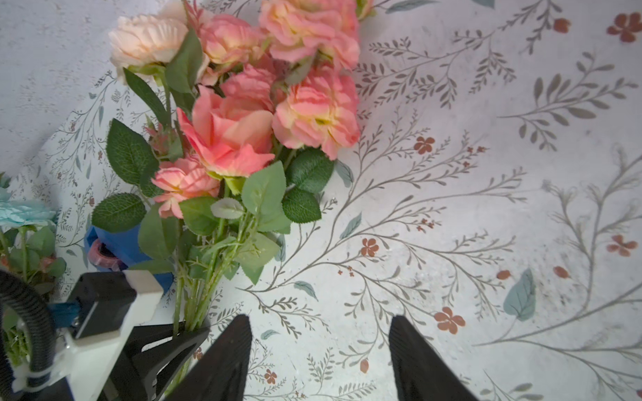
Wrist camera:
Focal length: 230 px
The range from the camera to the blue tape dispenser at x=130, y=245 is 28.7 centimeters.
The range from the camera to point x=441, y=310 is 17.9 centimeters.
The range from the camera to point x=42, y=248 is 42.0 centimeters.
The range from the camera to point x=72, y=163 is 41.7 centimeters.
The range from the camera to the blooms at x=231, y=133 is 16.0 centimeters.
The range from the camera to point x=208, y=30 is 17.0 centimeters.
